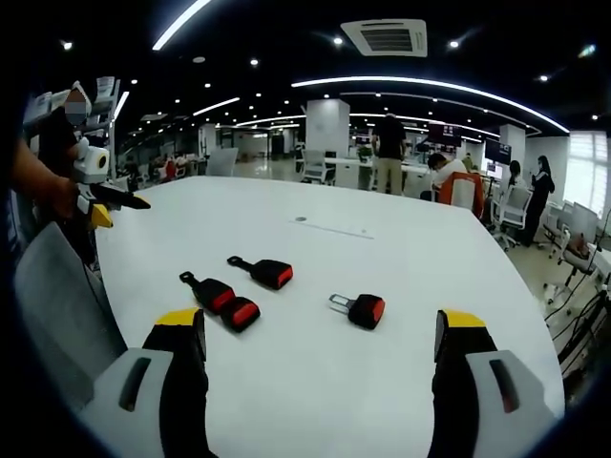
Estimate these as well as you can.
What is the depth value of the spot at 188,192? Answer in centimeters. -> 113.0 cm
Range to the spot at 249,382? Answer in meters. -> 0.176 m
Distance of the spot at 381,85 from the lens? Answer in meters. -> 3.768 m
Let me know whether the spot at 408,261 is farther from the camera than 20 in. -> no
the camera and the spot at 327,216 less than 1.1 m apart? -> yes
